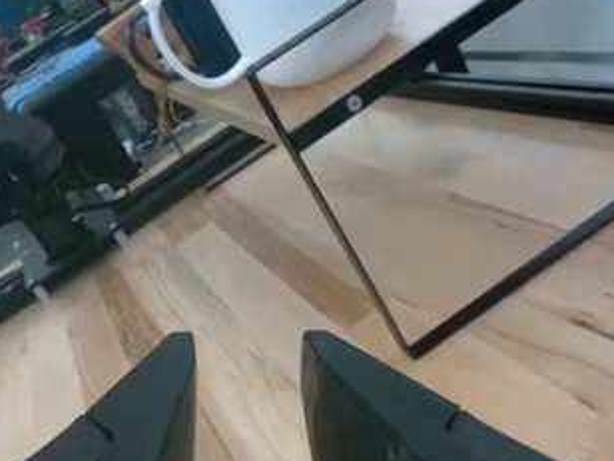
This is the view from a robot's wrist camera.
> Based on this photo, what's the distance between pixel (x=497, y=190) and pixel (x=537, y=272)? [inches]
Approx. 3.7 in
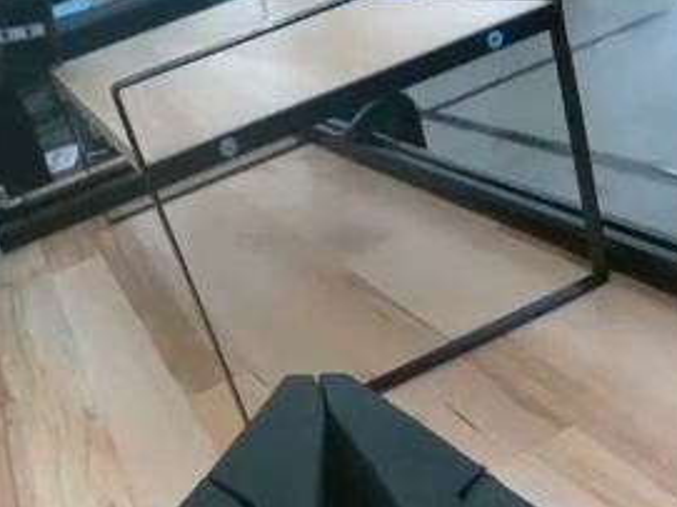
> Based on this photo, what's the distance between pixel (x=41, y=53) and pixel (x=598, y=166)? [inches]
Approx. 93.0 in
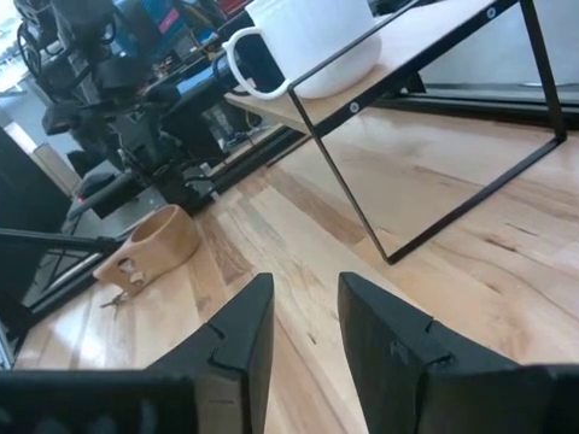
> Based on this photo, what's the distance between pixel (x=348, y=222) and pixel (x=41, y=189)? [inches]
Approx. 155.2 in
